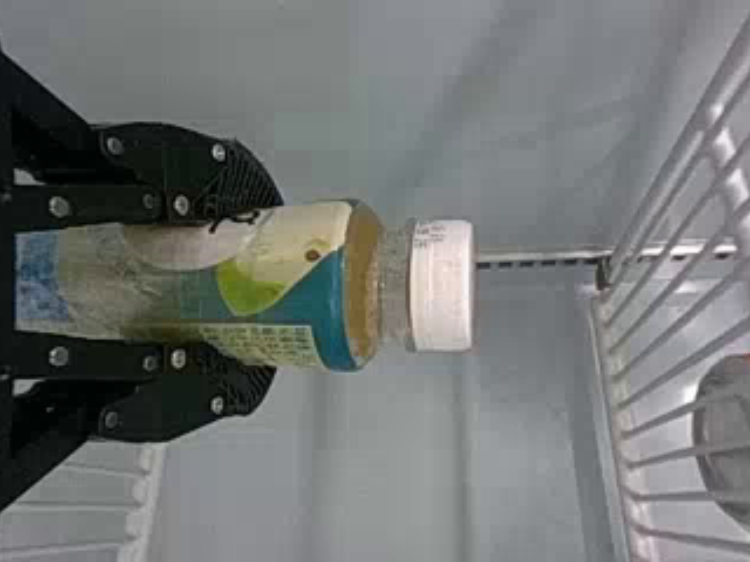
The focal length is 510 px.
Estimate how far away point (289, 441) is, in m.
0.327
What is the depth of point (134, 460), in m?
0.300
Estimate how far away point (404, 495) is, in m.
0.315
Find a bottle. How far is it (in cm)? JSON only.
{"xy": [296, 286], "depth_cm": 14.2}
